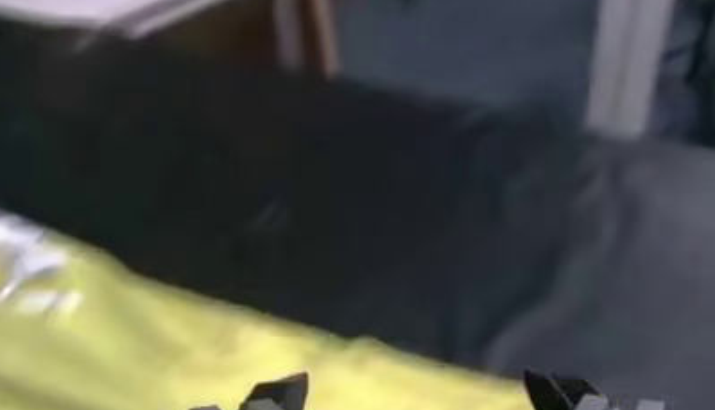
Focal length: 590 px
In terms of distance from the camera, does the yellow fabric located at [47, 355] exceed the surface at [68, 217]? No
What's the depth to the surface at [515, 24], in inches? Around 117.8 inches
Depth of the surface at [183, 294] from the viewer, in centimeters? Around 40.1 centimeters
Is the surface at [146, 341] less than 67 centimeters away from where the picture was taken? Yes
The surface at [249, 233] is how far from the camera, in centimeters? Around 45.0 centimeters
